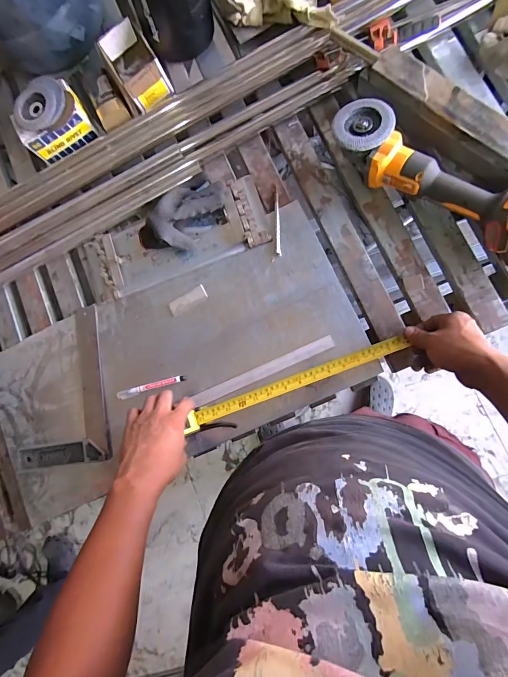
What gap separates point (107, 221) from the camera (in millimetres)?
676

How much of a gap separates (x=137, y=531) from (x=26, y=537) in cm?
157.6

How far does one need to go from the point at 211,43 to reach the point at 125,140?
25.8cm

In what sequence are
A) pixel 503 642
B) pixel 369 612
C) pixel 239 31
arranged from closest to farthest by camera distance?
pixel 503 642, pixel 369 612, pixel 239 31

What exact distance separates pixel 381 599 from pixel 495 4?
34.43 inches

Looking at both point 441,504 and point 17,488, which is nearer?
point 441,504

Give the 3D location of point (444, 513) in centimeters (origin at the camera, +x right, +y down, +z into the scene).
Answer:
(16.1, 14.8, 29.3)

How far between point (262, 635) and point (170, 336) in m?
0.472

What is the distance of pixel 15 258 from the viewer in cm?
69.2

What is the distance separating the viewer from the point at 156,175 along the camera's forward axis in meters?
0.673

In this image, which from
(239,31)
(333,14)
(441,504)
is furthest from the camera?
(239,31)

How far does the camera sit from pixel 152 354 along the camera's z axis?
2.108ft

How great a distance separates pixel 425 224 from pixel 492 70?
0.917 ft

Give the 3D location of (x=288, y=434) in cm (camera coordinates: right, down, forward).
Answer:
(4.4, 12.2, 43.9)

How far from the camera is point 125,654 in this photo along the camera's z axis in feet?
1.224

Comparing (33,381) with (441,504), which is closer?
(441,504)

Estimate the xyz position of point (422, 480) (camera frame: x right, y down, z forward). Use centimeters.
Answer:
(15.8, 13.3, 32.5)

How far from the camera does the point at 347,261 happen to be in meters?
0.614

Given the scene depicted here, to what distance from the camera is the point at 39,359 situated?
69.3 centimetres

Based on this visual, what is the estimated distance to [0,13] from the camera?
0.614 meters

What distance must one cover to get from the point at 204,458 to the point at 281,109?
1303 millimetres

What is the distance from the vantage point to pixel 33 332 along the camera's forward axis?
70.6 cm

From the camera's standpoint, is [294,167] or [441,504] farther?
[294,167]
